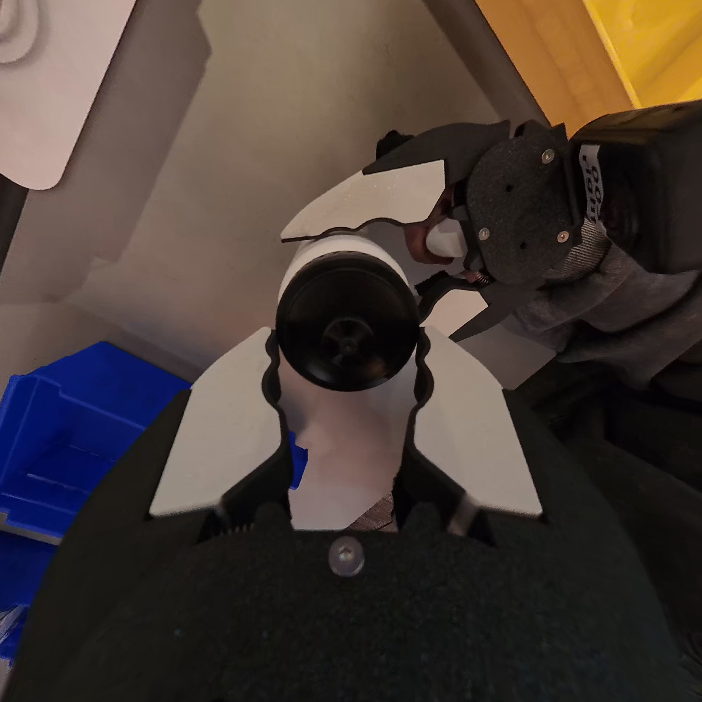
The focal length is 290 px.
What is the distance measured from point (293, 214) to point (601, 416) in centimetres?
50.3

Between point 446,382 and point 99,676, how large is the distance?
0.291 ft

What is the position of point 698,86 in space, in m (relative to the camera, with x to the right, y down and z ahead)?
(0.277, -0.211, 0.235)

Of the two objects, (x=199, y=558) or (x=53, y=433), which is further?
(x=53, y=433)

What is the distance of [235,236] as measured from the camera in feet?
1.002

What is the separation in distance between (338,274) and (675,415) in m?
0.489

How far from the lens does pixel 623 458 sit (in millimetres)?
385

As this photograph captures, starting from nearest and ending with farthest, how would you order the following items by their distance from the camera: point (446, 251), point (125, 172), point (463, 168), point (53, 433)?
point (463, 168) < point (446, 251) < point (125, 172) < point (53, 433)

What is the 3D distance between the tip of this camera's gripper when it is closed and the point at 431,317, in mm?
61

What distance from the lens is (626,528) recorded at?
1.168 ft

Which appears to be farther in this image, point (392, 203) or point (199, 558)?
point (392, 203)

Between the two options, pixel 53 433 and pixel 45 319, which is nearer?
pixel 45 319

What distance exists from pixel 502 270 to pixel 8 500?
0.550 m

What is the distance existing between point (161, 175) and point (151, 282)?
0.107 metres

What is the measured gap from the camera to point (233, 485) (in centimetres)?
6.4

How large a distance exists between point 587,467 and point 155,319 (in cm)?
58.9

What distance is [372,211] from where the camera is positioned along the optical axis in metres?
0.154

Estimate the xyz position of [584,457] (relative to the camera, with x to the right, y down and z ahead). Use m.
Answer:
(0.330, 0.150, 0.417)

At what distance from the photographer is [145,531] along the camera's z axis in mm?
56

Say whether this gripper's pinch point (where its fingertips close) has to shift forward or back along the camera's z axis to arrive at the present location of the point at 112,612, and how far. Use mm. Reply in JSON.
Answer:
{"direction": "back", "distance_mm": 98}

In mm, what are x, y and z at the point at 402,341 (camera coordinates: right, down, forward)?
(23, -4, 133)

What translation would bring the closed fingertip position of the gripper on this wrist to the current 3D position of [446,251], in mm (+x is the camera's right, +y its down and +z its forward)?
(62, -53, 42)

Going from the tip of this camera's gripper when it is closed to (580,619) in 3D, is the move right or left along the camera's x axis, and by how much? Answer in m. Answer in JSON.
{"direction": "right", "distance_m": 0.036}

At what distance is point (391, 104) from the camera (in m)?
0.266

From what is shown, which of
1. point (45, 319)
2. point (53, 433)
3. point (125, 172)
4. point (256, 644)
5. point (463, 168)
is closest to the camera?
point (256, 644)

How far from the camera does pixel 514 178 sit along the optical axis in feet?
0.476

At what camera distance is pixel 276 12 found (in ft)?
0.764
